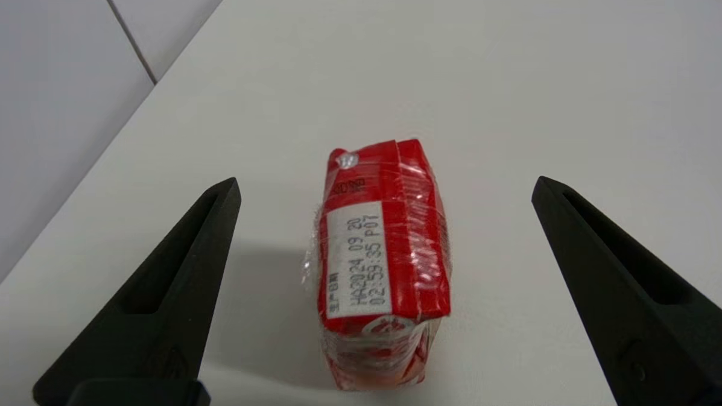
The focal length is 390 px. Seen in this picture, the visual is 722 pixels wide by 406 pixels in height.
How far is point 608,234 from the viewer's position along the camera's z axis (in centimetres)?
9.3

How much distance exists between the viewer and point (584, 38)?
281 millimetres

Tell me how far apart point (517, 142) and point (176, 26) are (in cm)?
24.9

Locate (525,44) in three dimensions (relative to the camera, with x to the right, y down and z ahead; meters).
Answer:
(0.119, -0.114, 0.279)

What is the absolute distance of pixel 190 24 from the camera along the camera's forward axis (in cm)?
29.5

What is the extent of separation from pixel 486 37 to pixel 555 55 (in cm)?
4.9

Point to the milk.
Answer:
[387,250]

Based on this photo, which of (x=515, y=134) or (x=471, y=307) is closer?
(x=471, y=307)

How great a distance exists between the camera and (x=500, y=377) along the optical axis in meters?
0.157

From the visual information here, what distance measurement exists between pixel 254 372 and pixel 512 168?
0.167m

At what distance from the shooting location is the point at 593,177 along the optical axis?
212 mm

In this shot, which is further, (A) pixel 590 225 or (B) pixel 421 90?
(B) pixel 421 90

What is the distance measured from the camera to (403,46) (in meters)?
0.282

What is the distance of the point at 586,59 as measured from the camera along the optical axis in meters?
0.269

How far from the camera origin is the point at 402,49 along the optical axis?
28.0 cm

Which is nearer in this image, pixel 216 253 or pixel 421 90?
pixel 216 253

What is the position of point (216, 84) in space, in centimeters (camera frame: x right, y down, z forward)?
(-9.8, -8.0, 26.4)

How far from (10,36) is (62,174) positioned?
0.232 ft
